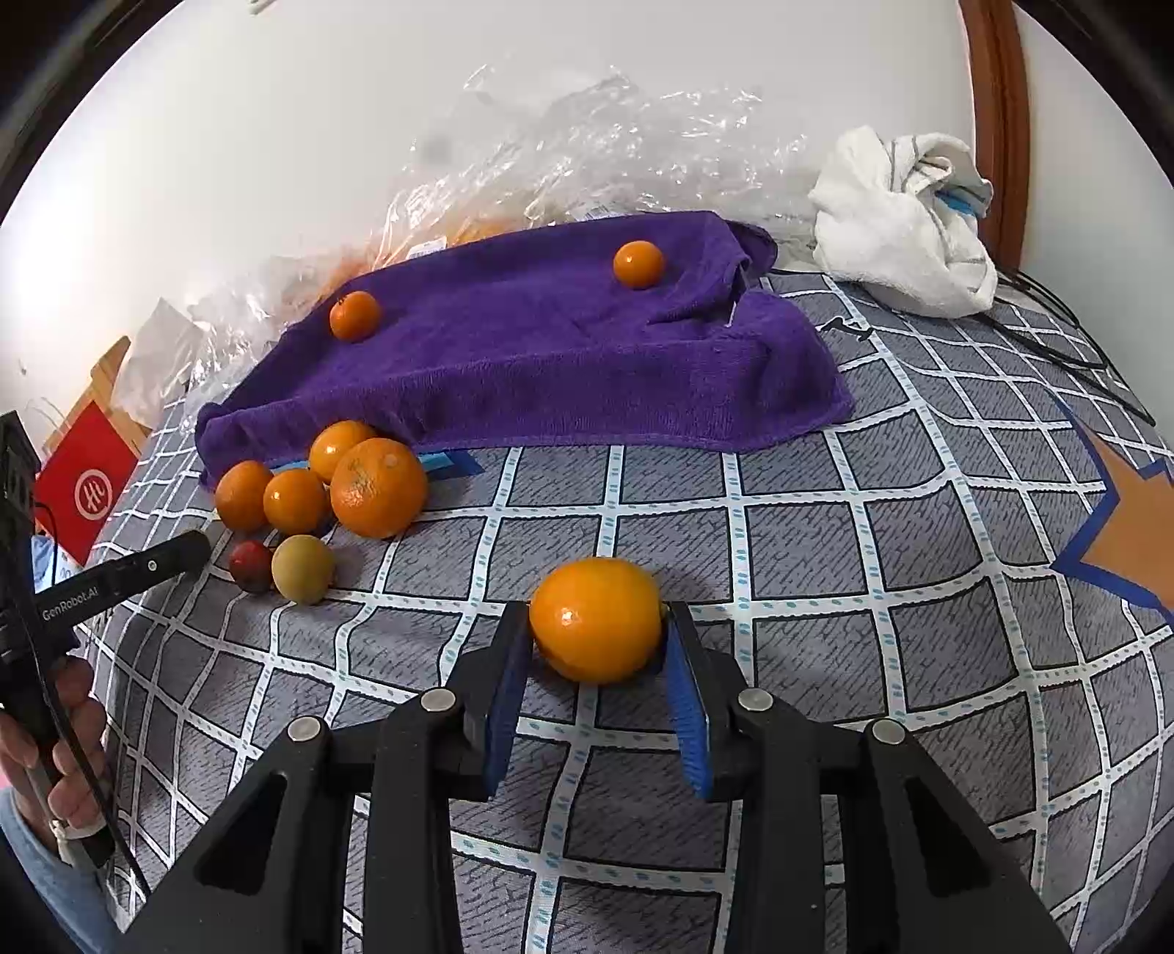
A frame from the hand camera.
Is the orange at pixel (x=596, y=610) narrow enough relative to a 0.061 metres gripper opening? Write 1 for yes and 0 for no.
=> 1
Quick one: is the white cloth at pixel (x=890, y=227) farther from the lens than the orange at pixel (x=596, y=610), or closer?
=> farther
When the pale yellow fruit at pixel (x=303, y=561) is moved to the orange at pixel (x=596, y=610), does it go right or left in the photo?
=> right
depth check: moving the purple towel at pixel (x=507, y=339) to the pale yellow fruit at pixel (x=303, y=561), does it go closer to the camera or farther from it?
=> closer
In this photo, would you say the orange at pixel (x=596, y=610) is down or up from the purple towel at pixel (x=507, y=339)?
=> down
